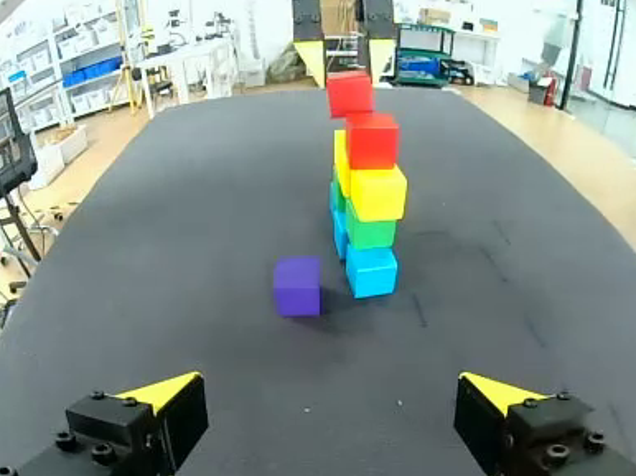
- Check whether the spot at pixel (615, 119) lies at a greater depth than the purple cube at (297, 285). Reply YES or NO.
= YES.
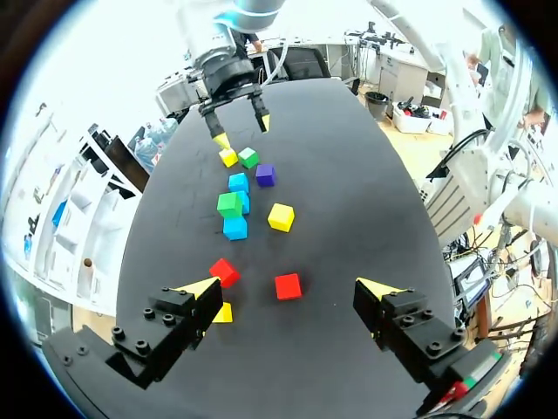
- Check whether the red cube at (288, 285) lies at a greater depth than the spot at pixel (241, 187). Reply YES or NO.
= NO.
